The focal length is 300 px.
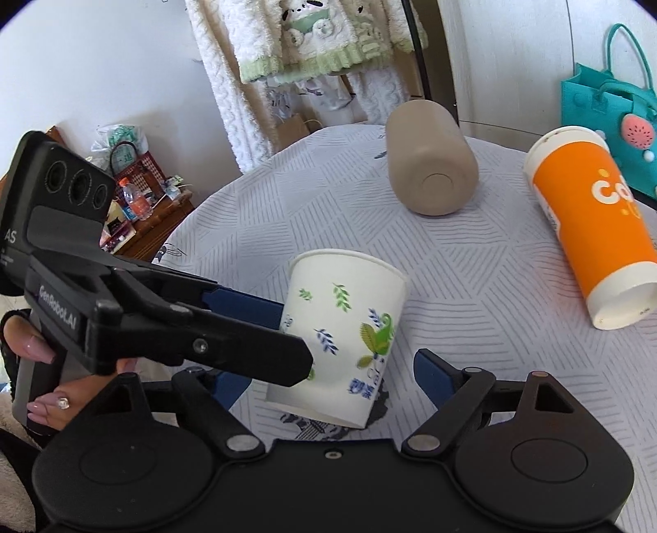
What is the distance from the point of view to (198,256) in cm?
31.9

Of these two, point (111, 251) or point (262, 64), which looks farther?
point (111, 251)

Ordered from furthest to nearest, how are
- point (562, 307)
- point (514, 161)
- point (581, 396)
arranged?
point (514, 161)
point (562, 307)
point (581, 396)

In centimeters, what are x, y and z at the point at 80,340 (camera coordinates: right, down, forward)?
(-7.0, 1.5, 6.3)

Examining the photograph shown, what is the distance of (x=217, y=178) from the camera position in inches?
54.59

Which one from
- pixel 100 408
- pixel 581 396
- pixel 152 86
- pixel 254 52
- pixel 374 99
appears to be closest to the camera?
pixel 100 408

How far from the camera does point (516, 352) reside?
0.157 metres

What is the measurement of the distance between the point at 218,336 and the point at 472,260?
7.36 inches

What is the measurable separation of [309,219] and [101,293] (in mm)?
240

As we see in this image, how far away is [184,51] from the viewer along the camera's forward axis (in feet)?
3.067

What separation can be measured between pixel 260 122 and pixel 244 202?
2.106 feet

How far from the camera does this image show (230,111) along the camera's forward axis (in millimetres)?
777

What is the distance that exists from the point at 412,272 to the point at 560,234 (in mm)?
116

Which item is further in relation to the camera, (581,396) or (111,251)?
(111,251)

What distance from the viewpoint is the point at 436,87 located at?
892mm

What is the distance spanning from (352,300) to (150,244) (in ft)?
3.446

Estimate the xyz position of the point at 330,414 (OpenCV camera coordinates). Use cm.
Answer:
(0.0, 5.4, 12.2)

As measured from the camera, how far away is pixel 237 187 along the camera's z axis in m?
0.361

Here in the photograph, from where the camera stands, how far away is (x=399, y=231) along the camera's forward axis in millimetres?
250

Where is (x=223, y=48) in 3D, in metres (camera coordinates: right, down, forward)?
(-0.314, -0.700, 0.647)

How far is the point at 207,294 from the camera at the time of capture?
183 mm

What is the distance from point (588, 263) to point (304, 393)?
17.9cm

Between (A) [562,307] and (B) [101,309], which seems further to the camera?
(A) [562,307]
